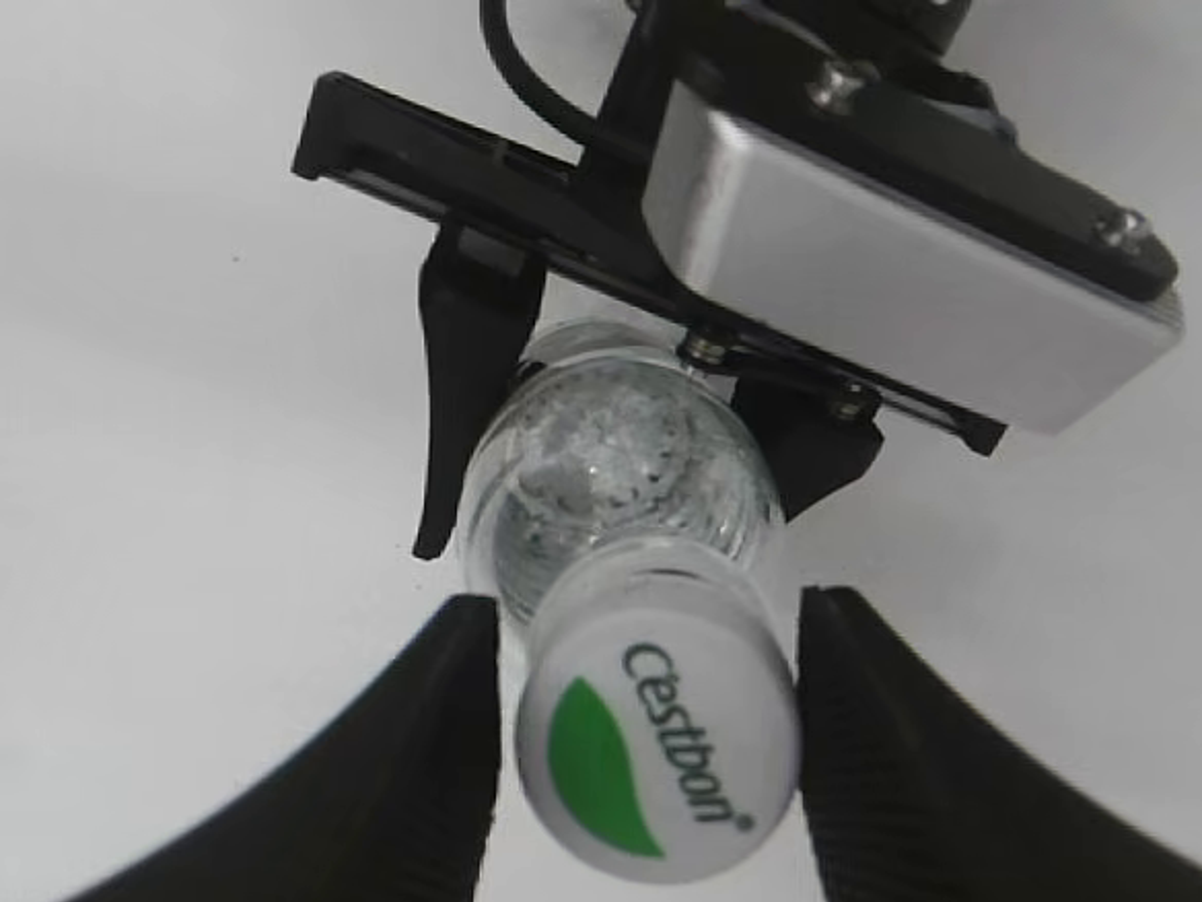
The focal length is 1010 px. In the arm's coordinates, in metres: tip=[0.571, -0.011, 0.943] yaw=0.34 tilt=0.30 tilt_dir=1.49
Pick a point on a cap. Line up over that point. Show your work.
Cap: at (655, 758)
Where the gripper would land: (654, 668)
Gap right in the picture ≈ -0.003 m
Gap up in the picture ≈ -0.004 m
Picture right, in the arm's axes = (cos(yaw), sin(yaw)) = (cos(0.34), sin(0.34)) = (0.943, 0.333)
Picture up, in the arm's axes = (-sin(yaw), cos(yaw)) = (-0.333, 0.943)
Move = gap right · picture right + gap up · picture up = -0.003 · (0.943, 0.333) + (-0.004) · (-0.333, 0.943) = (-0.001, -0.005) m
Goal = tip + move = (0.571, -0.011) + (-0.001, -0.005) = (0.570, -0.016) m
Length of the move = √((-0.001)² + (-0.005)²) = 0.005 m
Lined up before moving (within 0.02 m)? 0.005 < 0.02, so yes
